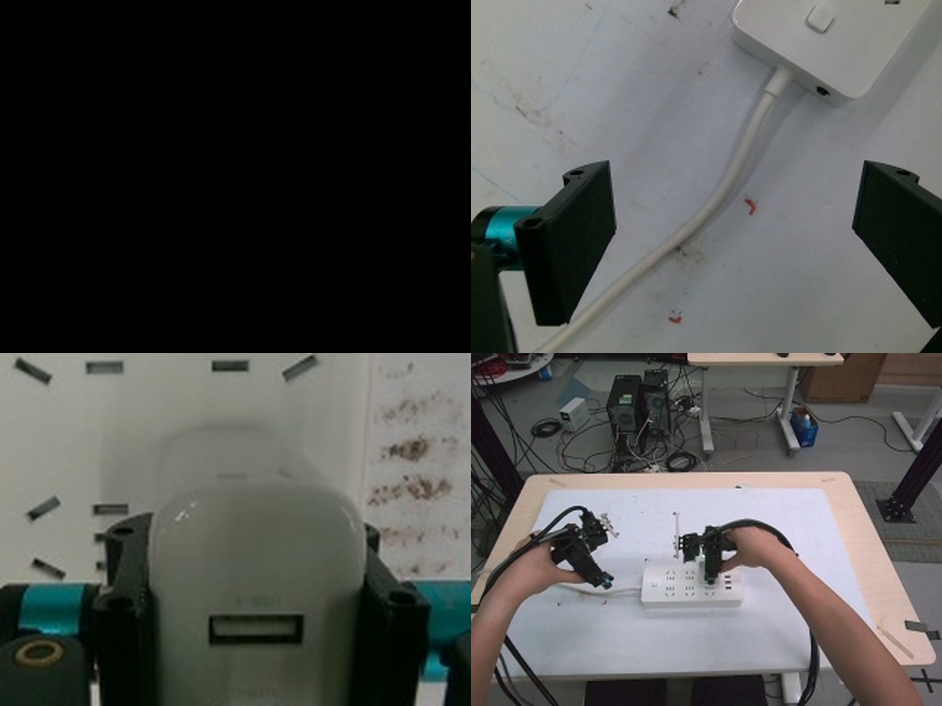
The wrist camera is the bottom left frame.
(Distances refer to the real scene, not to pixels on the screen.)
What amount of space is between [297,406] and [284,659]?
0.190 ft

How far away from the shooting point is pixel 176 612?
0.082 m

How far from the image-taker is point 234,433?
0.120m

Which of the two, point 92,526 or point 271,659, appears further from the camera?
point 92,526

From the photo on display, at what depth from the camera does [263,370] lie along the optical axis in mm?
118

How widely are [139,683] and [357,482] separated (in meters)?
0.072

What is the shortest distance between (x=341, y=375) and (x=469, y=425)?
0.054m

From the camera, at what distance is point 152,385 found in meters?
0.116

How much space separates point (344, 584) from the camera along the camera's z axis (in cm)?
8.4

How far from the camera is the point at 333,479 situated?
0.419 ft

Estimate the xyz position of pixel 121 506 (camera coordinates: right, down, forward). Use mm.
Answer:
(-25, -5, 122)

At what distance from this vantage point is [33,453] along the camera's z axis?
116 millimetres

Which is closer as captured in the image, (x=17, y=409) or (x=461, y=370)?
(x=17, y=409)

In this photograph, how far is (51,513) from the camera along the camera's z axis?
120 mm

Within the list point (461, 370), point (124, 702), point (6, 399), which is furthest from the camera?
point (461, 370)

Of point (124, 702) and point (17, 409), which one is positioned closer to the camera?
point (124, 702)

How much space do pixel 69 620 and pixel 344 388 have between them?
2.96 inches

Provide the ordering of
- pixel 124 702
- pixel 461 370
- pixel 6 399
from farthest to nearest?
pixel 461 370, pixel 6 399, pixel 124 702

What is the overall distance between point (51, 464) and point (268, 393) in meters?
0.048

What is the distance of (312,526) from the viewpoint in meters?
0.081

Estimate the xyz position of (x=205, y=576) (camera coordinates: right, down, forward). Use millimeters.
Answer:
(-4, 7, 81)

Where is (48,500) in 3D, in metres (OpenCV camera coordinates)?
(-0.040, -0.006, 0.119)

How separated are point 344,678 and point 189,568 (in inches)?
1.17
